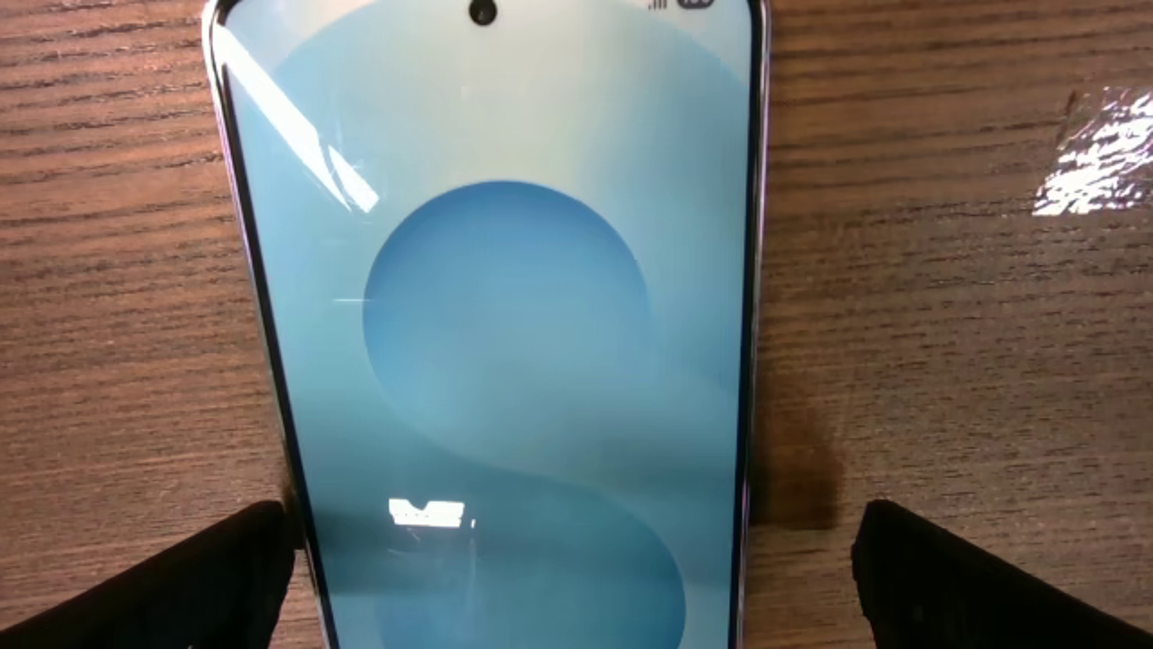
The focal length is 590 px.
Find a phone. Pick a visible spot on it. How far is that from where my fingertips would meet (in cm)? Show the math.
Where the fingertips would meet: at (572, 533), depth ≈ 9.5 cm
Phone: at (494, 155), depth ≈ 8.0 cm
Ahead = object depth − fingertip depth = 8.0 − 9.5 = -1.5 cm
Right of the fingertips ≈ -1.1 cm
Down from the fingertips ≈ -5.7 cm
Distance = √(ahead² + right² + down²) = √((-1.5)² + (-1.1)² + (-5.7)²) = 6.0 cm
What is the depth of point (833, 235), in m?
0.089
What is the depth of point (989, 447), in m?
0.100
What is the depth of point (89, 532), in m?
0.099
